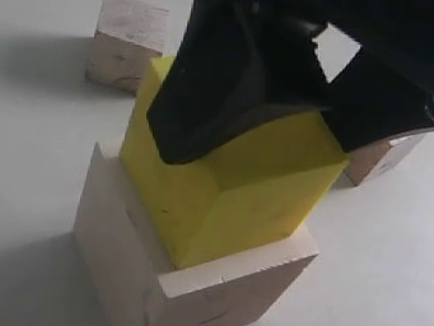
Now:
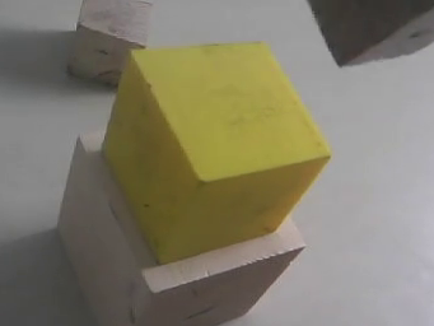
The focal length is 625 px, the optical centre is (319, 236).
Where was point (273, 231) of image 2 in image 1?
[287, 237]
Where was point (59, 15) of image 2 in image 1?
[77, 20]
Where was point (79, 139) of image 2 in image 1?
[97, 145]
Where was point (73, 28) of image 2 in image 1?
[91, 34]
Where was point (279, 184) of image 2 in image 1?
[295, 191]
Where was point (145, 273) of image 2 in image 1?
[161, 278]
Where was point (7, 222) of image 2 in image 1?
[24, 225]
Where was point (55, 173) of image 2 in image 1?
[71, 178]
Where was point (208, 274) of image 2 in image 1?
[222, 280]
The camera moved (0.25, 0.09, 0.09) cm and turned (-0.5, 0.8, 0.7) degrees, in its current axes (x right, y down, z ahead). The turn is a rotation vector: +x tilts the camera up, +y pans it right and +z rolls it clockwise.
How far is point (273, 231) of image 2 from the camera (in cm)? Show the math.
Match in image 1: (287, 237)
Lens distortion: small
With the camera's turn undone = (287, 237) rotated by (0.5, -0.8, -0.7) degrees = (278, 232)
Shift in x = 278 - 273 = 5 px, too small to triangulate
Depth by eye ≈ 28.5 cm
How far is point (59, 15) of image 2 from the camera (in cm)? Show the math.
Match in image 1: (77, 20)
Lens distortion: small
With the camera's turn undone = (77, 20) rotated by (0.5, -0.8, -0.7) degrees = (63, 16)
Shift in x = 63 - 59 = 4 px, too small to triangulate
Depth by eye ≈ 40.3 cm
